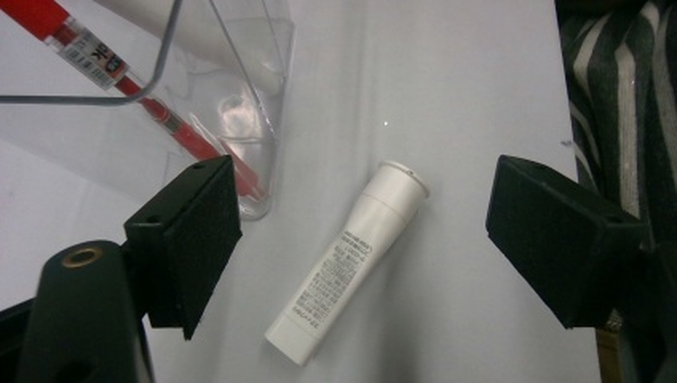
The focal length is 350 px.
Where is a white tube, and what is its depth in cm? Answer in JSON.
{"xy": [396, 192], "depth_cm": 14.5}
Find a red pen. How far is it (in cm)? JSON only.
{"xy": [64, 40], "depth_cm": 10.2}
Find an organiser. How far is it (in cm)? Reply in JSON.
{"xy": [203, 50], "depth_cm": 9.7}
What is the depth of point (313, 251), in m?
0.165
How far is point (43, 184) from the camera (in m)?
0.188
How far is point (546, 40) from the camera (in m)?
0.190
